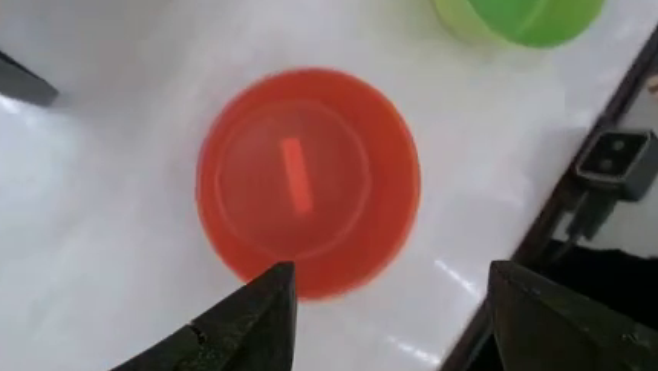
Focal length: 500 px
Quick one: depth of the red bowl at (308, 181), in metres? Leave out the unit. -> 0.311
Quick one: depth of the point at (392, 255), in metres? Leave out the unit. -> 0.290
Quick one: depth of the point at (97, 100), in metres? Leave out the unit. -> 0.270
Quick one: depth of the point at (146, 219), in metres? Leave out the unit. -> 0.285
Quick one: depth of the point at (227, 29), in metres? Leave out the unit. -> 0.290
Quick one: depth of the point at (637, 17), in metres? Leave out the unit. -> 0.405
